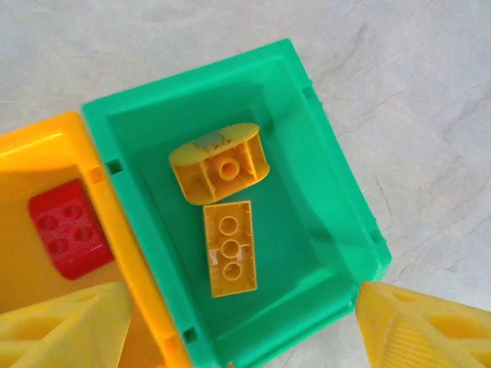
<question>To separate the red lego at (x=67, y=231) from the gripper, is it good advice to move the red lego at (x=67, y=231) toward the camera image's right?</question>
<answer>No</answer>
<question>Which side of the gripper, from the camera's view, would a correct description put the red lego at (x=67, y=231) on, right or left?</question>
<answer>Left</answer>
